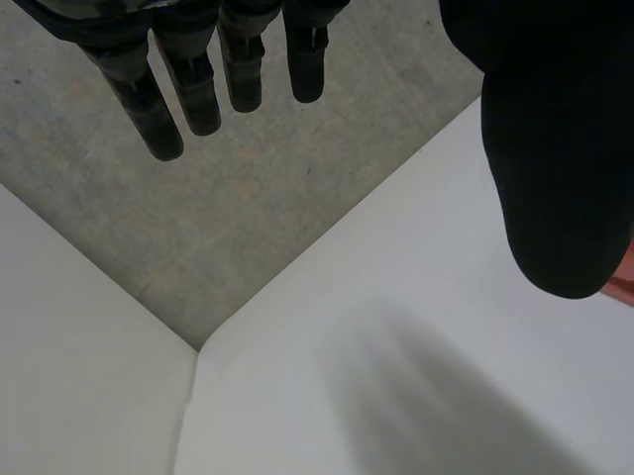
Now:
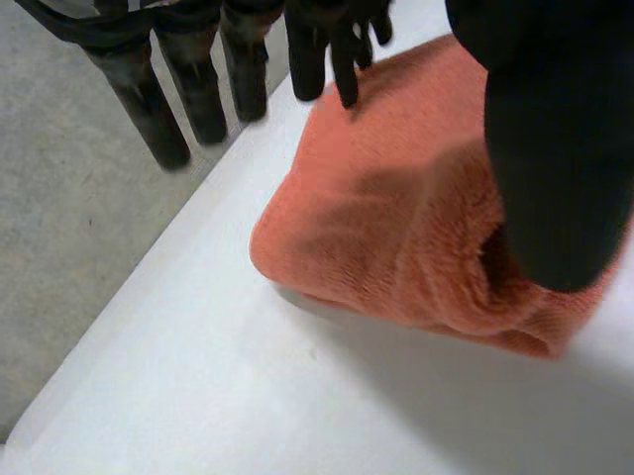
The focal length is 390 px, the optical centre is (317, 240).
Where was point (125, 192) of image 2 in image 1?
[344, 149]
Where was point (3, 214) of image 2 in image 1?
[245, 149]
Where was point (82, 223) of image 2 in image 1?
[302, 170]
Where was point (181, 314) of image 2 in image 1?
[427, 261]
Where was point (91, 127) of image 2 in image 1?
[332, 81]
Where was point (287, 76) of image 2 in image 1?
hidden
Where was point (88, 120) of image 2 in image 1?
[331, 74]
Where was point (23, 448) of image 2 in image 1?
[226, 357]
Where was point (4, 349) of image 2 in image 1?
[216, 269]
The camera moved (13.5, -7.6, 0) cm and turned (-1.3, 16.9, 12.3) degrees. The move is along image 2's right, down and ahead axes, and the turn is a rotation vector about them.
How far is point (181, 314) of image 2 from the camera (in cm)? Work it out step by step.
In image 1: (427, 261)
Lens distortion: small
With the camera's turn undone = (427, 261) rotated by (1.3, -16.9, -12.3) degrees = (311, 241)
Disparity in x = 311 - 181 = 130 px
Pixels from centre = 311 - 317 = -6 px
Depth = (focal length × move right - pixels from centre × move ahead) / disparity = (390 × 13.5 - (-6) × 0) / 130 = (5265 - 0) / 130 = 5265 / 130 = 40.5 cm
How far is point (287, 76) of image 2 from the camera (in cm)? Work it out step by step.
In image 1: hidden, so can't triangulate
Depth by eye ≈ 72.2 cm
